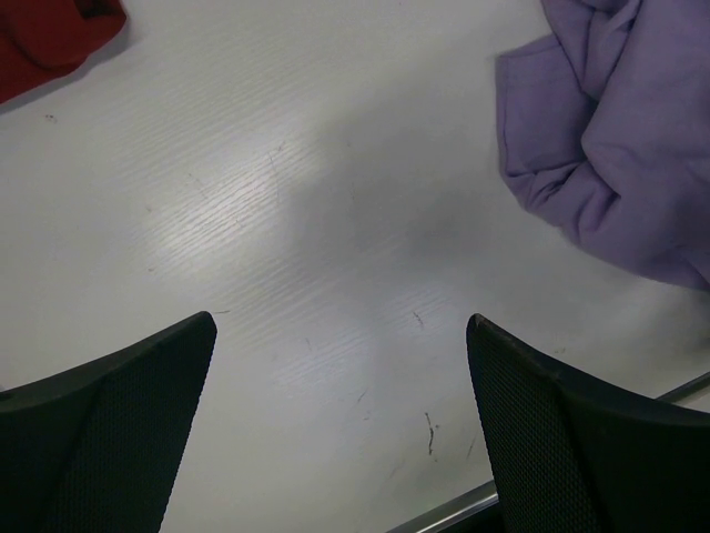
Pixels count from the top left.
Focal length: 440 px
How far into the scene is the spot at (526, 385), counting from the camera?
[1] 49 mm
[2] 95 mm
2
Work out how far the spot at (131, 321) is from the camera's viewpoint.
[1] 319 mm
[2] 69 mm
[3] 148 mm
1
Which object, the spot at (631, 499) or the spot at (178, 158), has more distance to the camera?
[1] the spot at (178, 158)
[2] the spot at (631, 499)
1
For this photo, is the spot at (264, 454) or the spot at (17, 474) closer to the camera?
[1] the spot at (17, 474)
[2] the spot at (264, 454)
1
Now find how far the spot at (631, 499) is from the spot at (427, 288).
[1] 266 mm
[2] 126 mm
[3] 28 mm
[4] 59 mm
1
Has the spot at (427, 288) got more than 600 mm of space between it and the camera?
[1] No
[2] Yes
1
